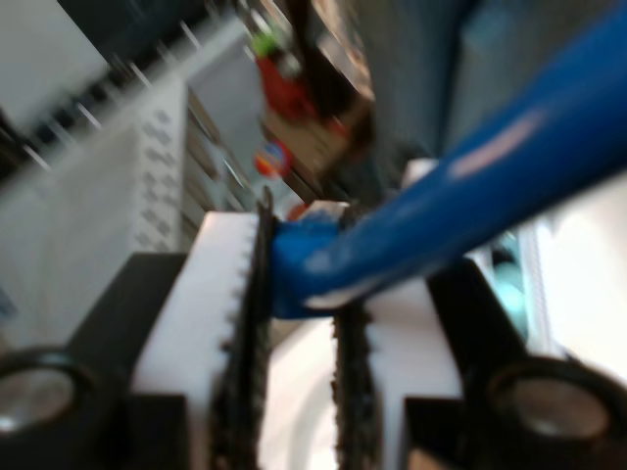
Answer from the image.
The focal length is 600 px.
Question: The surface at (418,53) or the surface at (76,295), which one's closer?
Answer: The surface at (418,53)

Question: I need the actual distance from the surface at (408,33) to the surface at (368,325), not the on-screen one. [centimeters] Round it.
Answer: 100 cm

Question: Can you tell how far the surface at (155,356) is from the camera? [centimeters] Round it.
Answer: 7 cm

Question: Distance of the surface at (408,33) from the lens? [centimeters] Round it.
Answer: 101 cm

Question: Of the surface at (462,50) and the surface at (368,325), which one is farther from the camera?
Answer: The surface at (462,50)

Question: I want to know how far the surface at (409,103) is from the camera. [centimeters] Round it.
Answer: 117 cm

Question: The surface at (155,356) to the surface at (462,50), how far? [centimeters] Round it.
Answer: 112 cm

